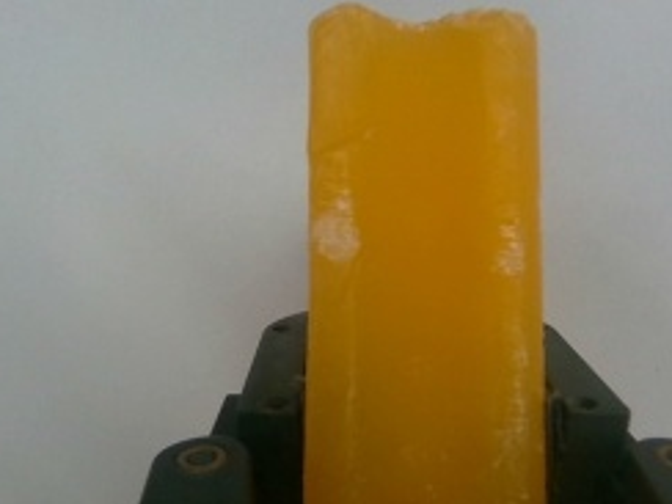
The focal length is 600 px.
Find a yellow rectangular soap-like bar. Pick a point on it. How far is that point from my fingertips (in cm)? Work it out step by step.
Where the fingertips would meet: at (401, 373), depth ~ 11.2 cm
Yellow rectangular soap-like bar: at (425, 392), depth ~ 7.3 cm
Forward = object depth - fingertip depth = 7.3 - 11.2 = -3.9 cm
Right of the fingertips ~ 0.0 cm
Down from the fingertips ~ -0.1 cm
Total distance = sqrt(forward**2 + right**2 + down**2) = sqrt((-3.9)**2 + 0.0**2 + (-0.1)**2) = 3.9 cm
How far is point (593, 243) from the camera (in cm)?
17.4
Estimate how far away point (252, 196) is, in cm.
17.7
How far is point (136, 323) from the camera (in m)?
0.171
